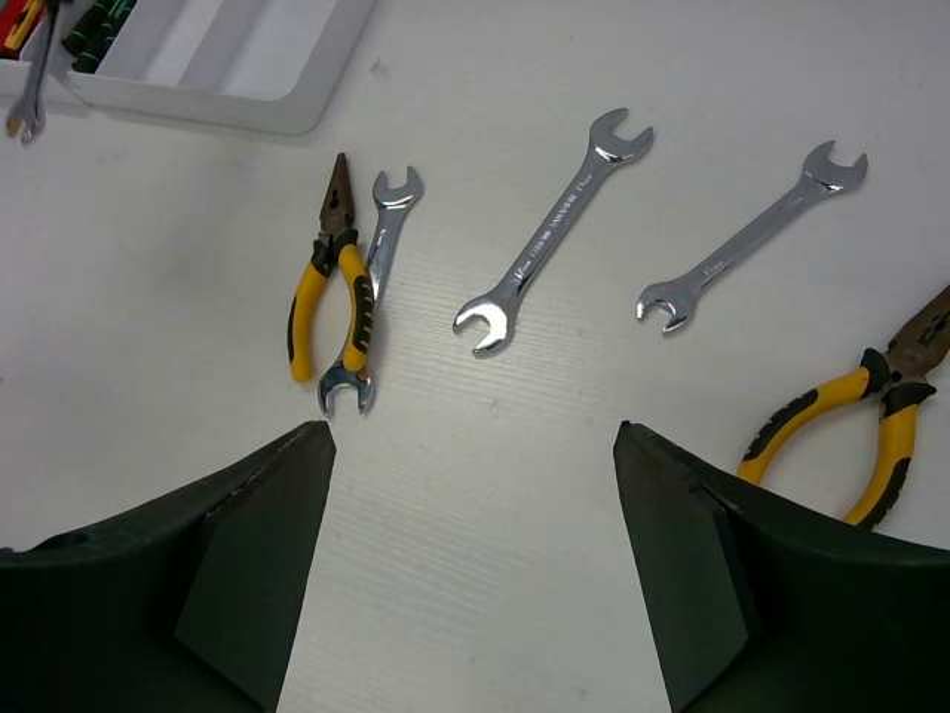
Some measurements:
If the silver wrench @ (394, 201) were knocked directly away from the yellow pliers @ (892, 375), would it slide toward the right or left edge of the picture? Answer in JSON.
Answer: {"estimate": "left"}
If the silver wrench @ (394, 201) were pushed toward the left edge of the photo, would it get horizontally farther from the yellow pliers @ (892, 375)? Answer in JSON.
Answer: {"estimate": "yes"}
